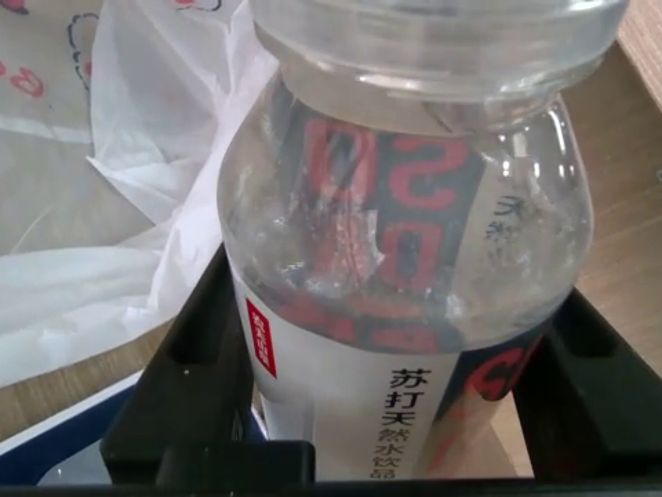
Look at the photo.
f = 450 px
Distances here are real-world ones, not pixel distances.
Q1. Based on this photo, what's the distance between pixel (168, 148) and pixel (115, 239)? Answer in a sentence.
A1. The estimated distance from pixel (115, 239) to pixel (168, 148) is 56 mm.

Q2. From the camera, how far is pixel (115, 239)? Answer in a sentence.
A2. The z-distance from the camera to pixel (115, 239) is 204 mm.

Q3. what depth is pixel (168, 148) at
Answer in a sentence.
A3. Pixel (168, 148) lies at roughly 230 mm from the camera.

